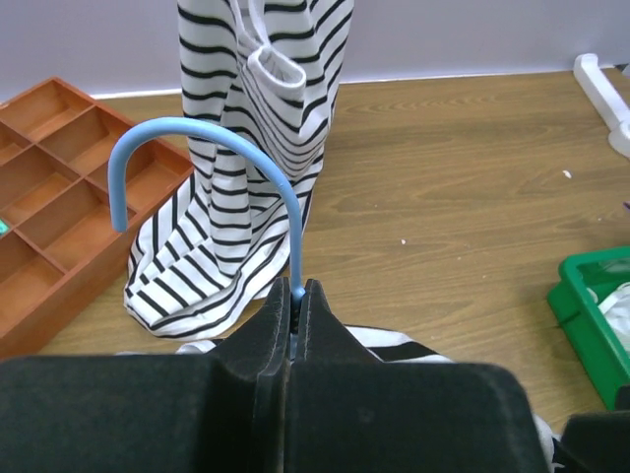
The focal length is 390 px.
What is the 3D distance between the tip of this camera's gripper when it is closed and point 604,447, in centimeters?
11.4

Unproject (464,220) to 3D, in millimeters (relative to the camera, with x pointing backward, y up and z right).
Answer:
(-467, 26, 178)

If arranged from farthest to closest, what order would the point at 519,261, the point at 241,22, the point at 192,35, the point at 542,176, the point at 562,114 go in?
the point at 562,114 > the point at 542,176 > the point at 519,261 > the point at 192,35 > the point at 241,22

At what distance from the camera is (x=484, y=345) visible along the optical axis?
0.384 meters

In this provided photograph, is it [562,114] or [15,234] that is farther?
[562,114]

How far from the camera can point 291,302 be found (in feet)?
0.390

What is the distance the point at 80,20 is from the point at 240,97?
13.27 inches

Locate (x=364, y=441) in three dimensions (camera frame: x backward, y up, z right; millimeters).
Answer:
(-29, -15, 4)

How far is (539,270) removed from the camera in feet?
1.426

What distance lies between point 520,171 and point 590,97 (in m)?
0.235

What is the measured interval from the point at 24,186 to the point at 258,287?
1.014 feet

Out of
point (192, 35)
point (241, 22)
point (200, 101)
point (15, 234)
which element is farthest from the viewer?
point (15, 234)

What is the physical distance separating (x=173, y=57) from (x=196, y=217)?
0.279 meters

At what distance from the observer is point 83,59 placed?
0.512 m

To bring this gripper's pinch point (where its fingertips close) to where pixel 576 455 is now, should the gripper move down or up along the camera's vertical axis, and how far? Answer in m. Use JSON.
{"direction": "down", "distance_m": 0.056}

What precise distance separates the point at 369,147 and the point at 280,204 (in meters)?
0.171

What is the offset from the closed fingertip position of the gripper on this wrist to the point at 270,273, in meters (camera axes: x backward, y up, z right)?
(-0.227, -0.013, -0.040)

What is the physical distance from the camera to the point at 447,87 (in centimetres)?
60.9

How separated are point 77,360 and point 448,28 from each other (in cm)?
66.1

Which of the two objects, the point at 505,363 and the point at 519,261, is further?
the point at 519,261

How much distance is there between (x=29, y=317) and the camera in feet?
1.074

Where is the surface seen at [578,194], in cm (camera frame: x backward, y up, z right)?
(-50.1, 6.1, 34.2)

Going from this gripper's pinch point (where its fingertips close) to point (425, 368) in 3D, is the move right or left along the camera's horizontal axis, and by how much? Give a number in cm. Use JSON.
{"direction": "right", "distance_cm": 1.6}

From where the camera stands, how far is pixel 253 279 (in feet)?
1.214

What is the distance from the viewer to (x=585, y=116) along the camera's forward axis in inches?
23.14

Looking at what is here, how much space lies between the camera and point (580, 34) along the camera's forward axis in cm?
61.3

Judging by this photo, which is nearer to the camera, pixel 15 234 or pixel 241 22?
pixel 241 22
